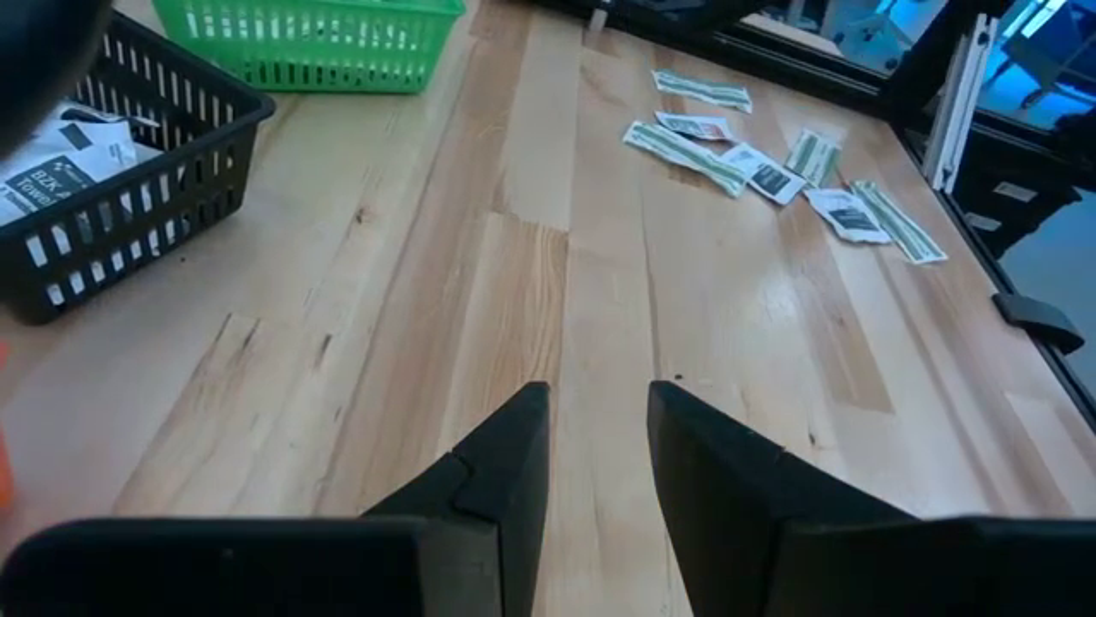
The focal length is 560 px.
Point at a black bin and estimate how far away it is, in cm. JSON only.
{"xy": [77, 245], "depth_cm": 17.4}
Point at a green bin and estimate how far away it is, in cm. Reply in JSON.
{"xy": [298, 45], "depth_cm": 28.7}
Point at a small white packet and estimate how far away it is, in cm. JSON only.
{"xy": [839, 206], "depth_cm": 40.4}
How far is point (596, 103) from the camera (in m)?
0.40
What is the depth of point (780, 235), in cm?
36.0
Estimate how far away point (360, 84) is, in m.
0.32
